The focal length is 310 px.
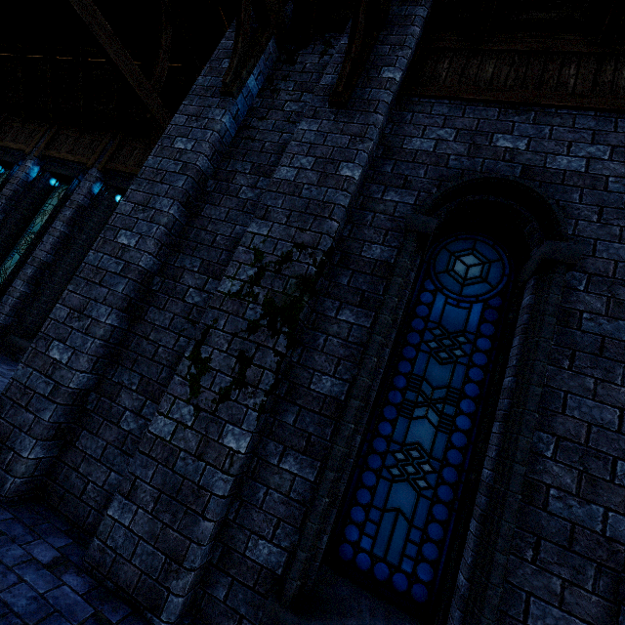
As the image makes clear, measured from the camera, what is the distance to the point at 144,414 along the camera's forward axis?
10.9 feet

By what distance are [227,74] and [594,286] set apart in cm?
490

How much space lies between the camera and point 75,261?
29.1 feet

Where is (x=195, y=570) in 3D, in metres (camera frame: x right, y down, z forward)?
(-0.94, 2.09, 2.53)

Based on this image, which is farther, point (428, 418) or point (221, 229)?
point (221, 229)

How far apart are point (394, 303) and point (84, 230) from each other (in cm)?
969

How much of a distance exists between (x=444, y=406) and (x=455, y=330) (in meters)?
0.81

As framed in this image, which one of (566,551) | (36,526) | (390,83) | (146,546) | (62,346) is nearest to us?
(566,551)

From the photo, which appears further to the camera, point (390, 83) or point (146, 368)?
point (390, 83)

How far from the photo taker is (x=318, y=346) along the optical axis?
316 centimetres

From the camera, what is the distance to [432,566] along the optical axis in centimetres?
275

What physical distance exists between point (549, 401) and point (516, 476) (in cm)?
75

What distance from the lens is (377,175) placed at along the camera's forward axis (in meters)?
3.70

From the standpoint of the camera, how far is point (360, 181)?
3566 millimetres

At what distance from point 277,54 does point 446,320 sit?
4728mm

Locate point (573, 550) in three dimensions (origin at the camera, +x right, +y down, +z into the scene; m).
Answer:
(1.89, 1.72, 2.27)

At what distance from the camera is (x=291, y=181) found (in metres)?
3.57

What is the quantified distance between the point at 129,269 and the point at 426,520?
4.07m

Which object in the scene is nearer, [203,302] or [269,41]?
[203,302]

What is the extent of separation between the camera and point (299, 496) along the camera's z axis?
2.75 metres

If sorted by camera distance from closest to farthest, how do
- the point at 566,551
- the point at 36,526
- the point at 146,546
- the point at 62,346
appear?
1. the point at 566,551
2. the point at 146,546
3. the point at 36,526
4. the point at 62,346

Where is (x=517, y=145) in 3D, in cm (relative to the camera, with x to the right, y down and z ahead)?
(225, -184, 344)

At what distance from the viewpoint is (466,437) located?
119 inches
